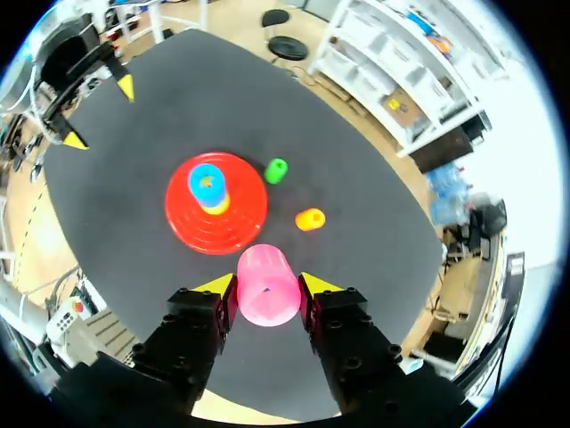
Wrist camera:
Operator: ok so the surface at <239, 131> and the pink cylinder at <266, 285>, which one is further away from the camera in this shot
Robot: surface at <239, 131>
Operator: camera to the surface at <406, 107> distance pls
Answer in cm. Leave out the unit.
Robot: 108.6
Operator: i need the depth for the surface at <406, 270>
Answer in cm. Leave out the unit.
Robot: 36.4
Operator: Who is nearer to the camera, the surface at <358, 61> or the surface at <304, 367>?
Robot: surface at <304, 367>
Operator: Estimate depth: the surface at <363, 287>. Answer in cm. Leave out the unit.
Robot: 33.6
